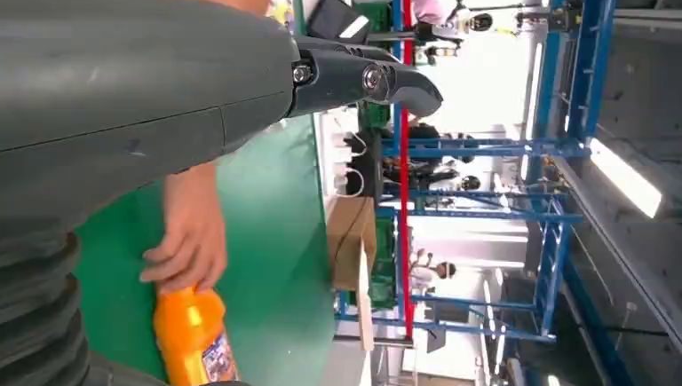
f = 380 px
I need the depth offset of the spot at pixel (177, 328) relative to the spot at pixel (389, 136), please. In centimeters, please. -237.9
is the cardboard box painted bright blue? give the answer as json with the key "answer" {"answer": "no"}
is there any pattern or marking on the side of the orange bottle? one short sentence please it has a printed label with a mix of dark and light colours.
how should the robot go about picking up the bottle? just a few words wait for the hand to let go, then grip gently
